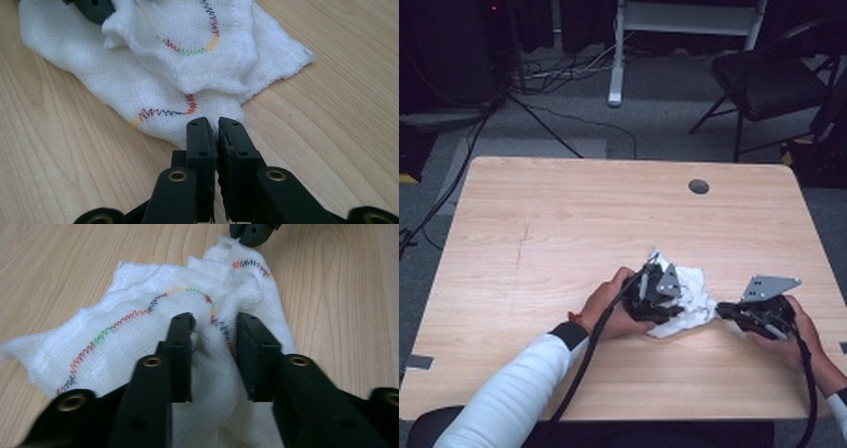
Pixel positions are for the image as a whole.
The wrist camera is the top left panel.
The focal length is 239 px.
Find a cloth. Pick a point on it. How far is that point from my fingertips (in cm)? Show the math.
Where the fingertips would meet: at (212, 134), depth: about 11.2 cm
Cloth: at (191, 27), depth: about 11.7 cm
Forward = object depth - fingertip depth = 11.7 - 11.2 = 0.5 cm
Right of the fingertips: about -0.9 cm
Down from the fingertips: about -5.2 cm
Straight-line distance = sqrt(forward^2 + right^2 + down^2) = sqrt(0.5^2 + (-0.9)^2 + (-5.2)^2) = 5.3 cm
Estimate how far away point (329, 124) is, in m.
0.142
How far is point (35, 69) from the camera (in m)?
0.144
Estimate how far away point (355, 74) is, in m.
0.162
